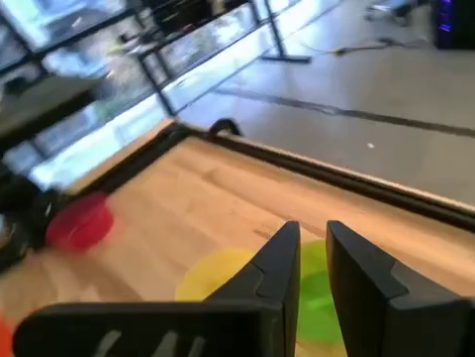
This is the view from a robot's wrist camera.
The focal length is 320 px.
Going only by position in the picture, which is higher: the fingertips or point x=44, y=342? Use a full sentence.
The fingertips are higher in the picture.
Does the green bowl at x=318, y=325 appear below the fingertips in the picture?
Yes.
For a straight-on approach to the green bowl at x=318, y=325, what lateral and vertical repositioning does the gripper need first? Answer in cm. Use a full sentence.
Depth aside, aligning with the green bowl needs a move of 2.7 cm right and 23.9 cm down.
